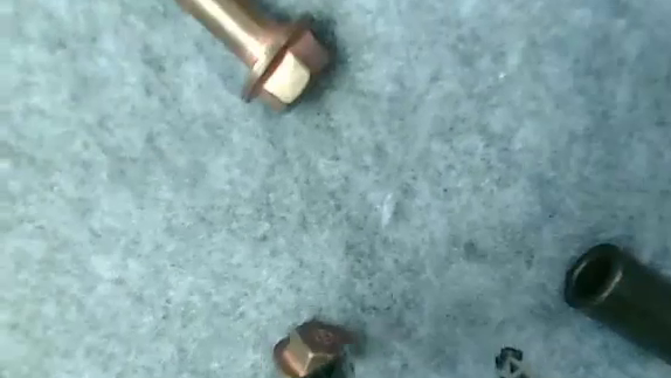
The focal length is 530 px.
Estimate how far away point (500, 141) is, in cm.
12.0
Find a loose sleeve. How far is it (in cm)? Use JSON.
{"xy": [640, 302], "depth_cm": 12.6}
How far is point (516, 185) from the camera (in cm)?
12.4
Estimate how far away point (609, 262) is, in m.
0.129
